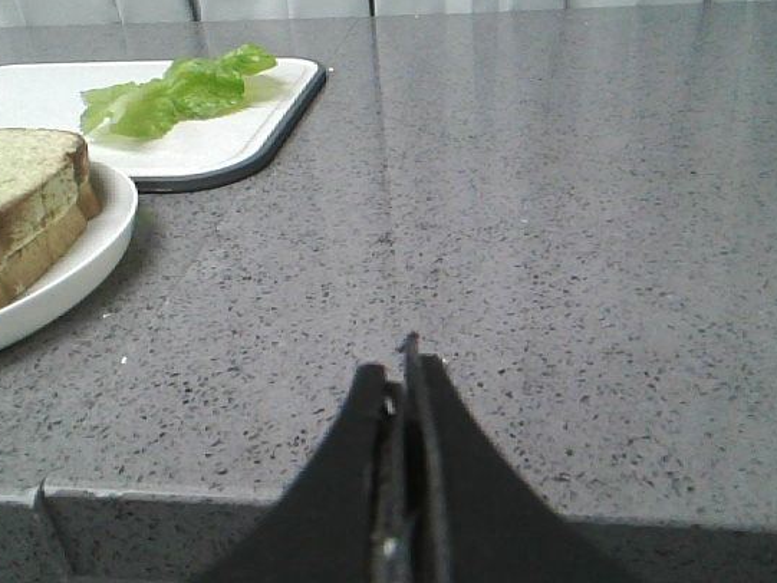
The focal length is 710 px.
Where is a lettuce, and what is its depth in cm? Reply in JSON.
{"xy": [198, 88], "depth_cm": 47.7}
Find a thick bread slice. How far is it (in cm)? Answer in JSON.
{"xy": [13, 198], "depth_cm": 29.1}
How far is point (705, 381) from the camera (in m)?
0.230
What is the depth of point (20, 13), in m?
0.788
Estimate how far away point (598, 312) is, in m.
0.265
